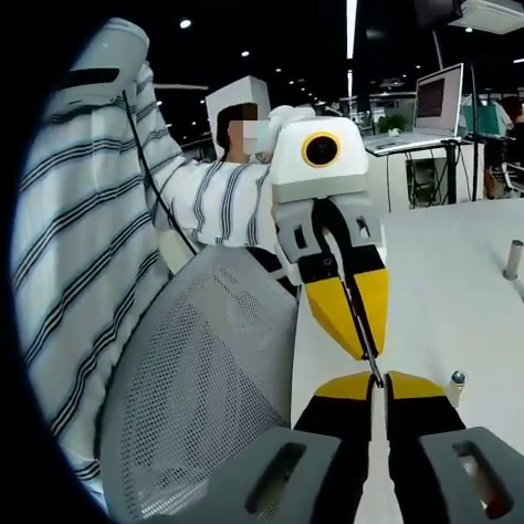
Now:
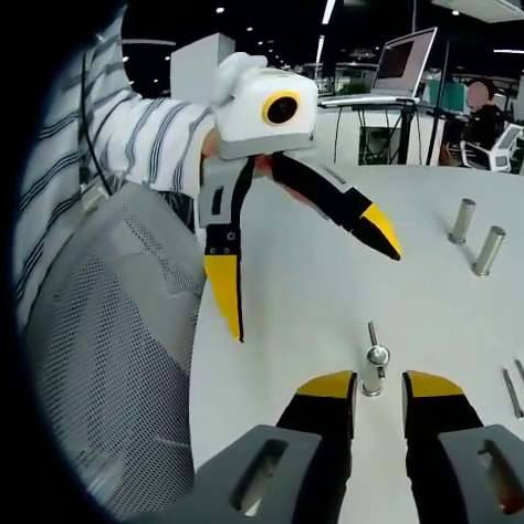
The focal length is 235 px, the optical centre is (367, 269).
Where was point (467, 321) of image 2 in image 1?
[520, 347]
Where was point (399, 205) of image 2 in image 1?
[458, 246]
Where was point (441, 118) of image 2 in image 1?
[480, 142]
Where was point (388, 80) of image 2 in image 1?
[428, 119]
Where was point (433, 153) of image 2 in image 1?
[478, 179]
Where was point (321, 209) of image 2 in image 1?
moved
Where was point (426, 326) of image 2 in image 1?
[487, 354]
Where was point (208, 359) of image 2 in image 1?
[307, 390]
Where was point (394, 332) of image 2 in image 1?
[462, 360]
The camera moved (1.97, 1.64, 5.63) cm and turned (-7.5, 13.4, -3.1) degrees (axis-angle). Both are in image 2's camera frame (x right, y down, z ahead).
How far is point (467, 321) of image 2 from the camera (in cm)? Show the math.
Match in image 1: (520, 347)
Lens distortion: too large to triangulate
Depth ≈ 22.1 cm
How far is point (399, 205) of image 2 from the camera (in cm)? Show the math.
Match in image 1: (458, 246)
Lens distortion: too large to triangulate
Depth ≈ 38.9 cm
